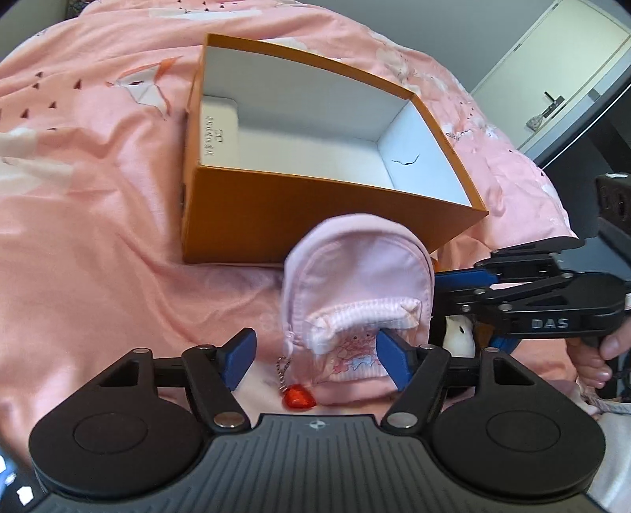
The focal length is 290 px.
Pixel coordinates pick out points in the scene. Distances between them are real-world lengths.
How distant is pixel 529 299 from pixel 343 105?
1.119ft

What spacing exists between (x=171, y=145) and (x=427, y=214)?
262 mm

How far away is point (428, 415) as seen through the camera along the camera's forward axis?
0.060 m

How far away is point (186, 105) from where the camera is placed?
0.957 ft

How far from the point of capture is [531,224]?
388mm

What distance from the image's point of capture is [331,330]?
0.466 feet

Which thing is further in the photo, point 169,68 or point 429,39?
point 429,39

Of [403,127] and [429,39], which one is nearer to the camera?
[403,127]

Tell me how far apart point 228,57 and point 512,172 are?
1.897 feet

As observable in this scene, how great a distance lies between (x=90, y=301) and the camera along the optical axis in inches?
4.58

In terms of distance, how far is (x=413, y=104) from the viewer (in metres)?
0.366

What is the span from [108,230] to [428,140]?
1.242 ft

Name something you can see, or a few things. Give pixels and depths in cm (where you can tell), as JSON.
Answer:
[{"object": "open orange box", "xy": [315, 220]}, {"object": "small pink backpack pouch", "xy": [357, 292], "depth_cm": 15.0}, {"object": "white door", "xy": [552, 71]}, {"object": "red heart charm", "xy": [299, 397]}]

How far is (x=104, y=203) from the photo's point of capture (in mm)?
196

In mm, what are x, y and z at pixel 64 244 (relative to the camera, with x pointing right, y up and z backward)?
(-141, 10, -119)

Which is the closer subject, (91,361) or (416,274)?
(91,361)

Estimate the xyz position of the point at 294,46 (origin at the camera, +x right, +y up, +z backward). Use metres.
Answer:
(-0.041, 0.399, -0.434)

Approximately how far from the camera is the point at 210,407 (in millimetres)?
63
